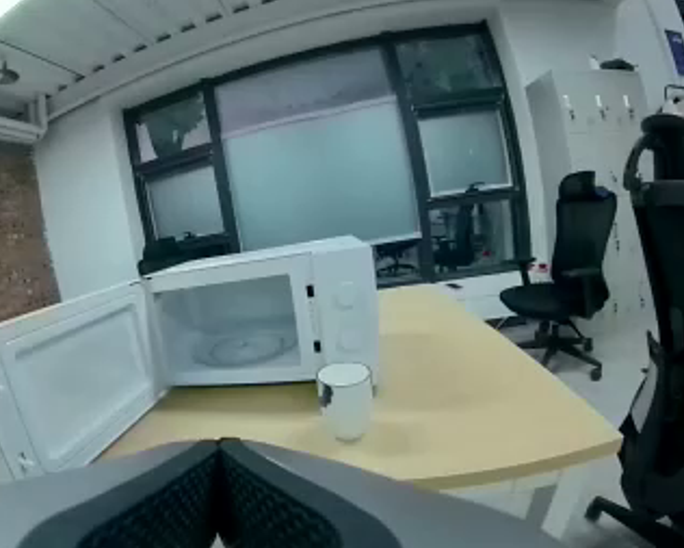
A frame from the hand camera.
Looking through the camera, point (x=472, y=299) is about 285.5 centimetres away.
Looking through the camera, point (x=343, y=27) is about 244.3 centimetres away.
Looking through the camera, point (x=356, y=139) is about 283.9 centimetres away.
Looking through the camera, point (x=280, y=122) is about 280.3 centimetres away.
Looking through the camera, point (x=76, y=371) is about 35.3 centimetres away.
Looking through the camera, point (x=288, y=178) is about 287.6 centimetres away.
